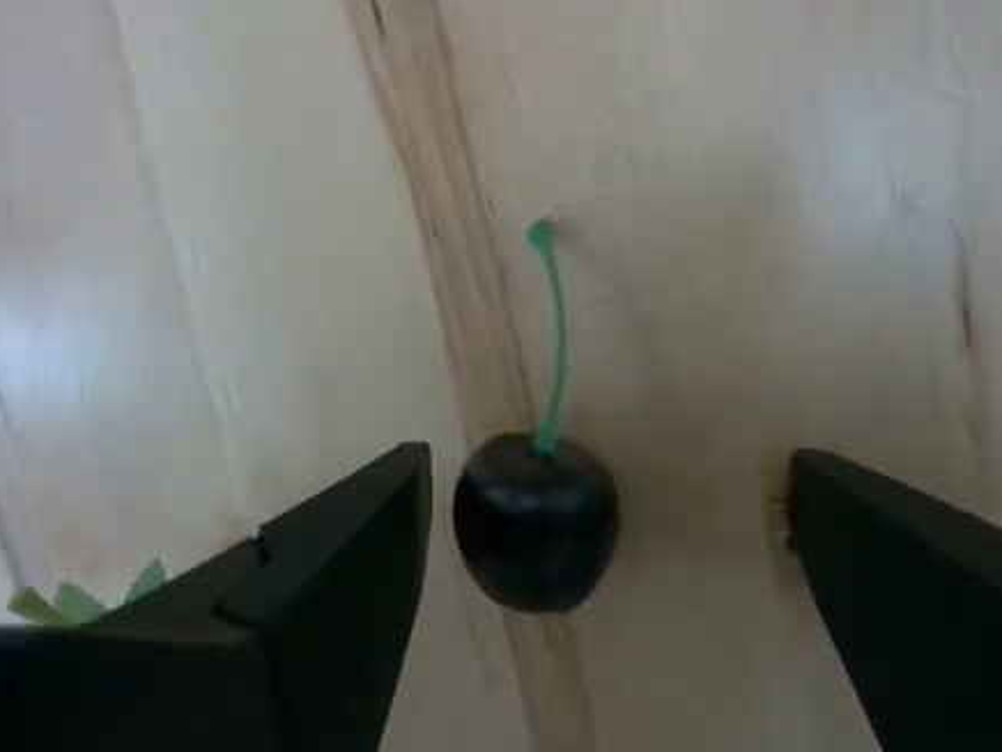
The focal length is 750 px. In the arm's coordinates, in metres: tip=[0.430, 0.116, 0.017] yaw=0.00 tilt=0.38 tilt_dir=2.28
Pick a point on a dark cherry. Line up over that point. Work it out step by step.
Dark cherry: at (536, 520)
Going straight down, the gripper lands at: (618, 471)
Offset right in the image ≈ -0.010 m
Offset up in the image ≈ -0.006 m
Image right, in the arm's axes = (cos(yaw), sin(yaw)) = (cos(0.00), sin(0.00)) = (1.000, 0.000)
Image up, in the arm's axes = (-sin(yaw), cos(yaw)) = (0.000, 1.000)
Move = offset right × image right + offset up × image up = -0.010 × (1.000, 0.000) + (-0.006) × (0.000, 1.000) = (-0.010, -0.006) m
Goal = tip + move = (0.430, 0.116) + (-0.010, -0.006) = (0.420, 0.110) m
Distance to move = √((-0.010)² + (-0.006)²) = 0.012 m
Lined up before the move (within 0.02 m)? 0.012 < 0.02, so yes
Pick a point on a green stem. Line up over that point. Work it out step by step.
Green stem: at (543, 231)
Going straight down, the gripper lands at: (618, 471)
Offset right in the image ≈ -0.011 m
Offset up in the image ≈ 0.036 m
Image right, in the arm's axes = (cos(yaw), sin(yaw)) = (cos(0.00), sin(0.00)) = (1.000, 0.000)
Image up, in the arm's axes = (-sin(yaw), cos(yaw)) = (0.000, 1.000)
Move = offset right × image right + offset up × image up = -0.011 × (1.000, 0.000) + 0.036 × (0.000, 1.000) = (-0.011, 0.036) m
Goal = tip + move = (0.430, 0.116) + (-0.011, 0.036) = (0.419, 0.152) m
Distance to move = √((-0.011)² + 0.036²) = 0.038 m
Lined up before the move (within 0.02 m)? 0.038 ≥ 0.02, so no
